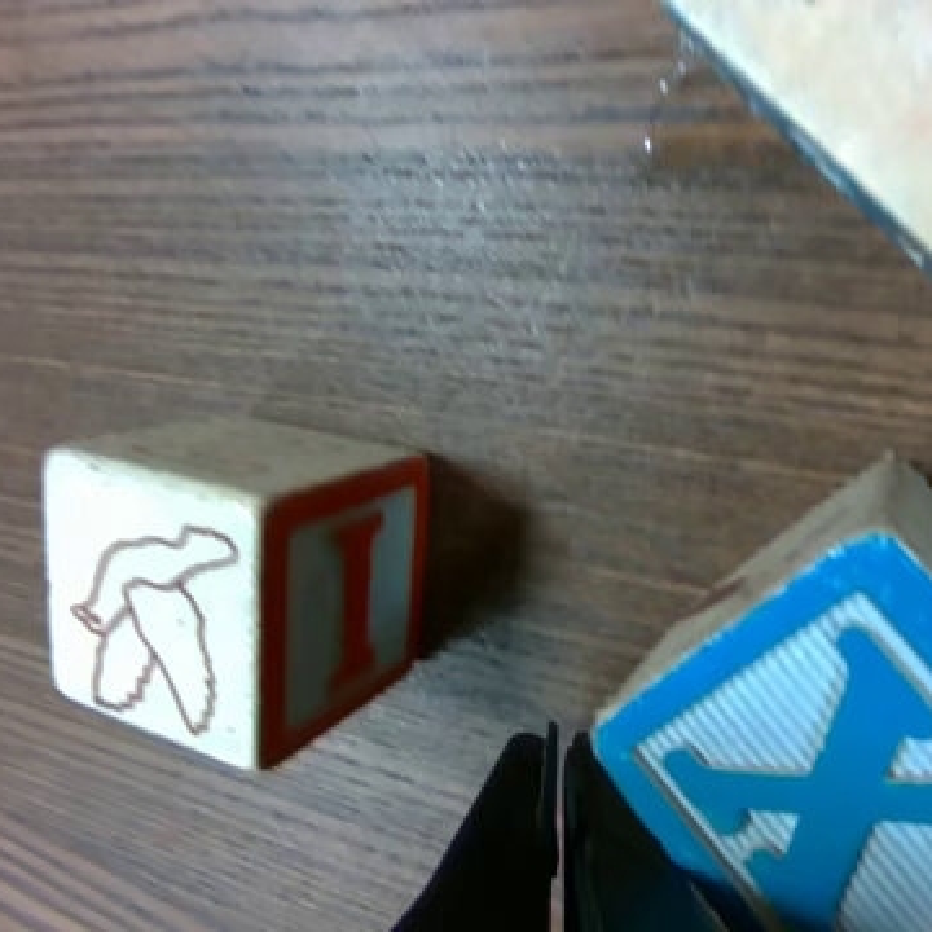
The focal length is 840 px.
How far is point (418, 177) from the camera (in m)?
0.10
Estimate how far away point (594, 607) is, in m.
0.10
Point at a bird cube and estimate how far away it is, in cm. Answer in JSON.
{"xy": [231, 526], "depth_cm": 8.0}
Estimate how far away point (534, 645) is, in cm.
10.3
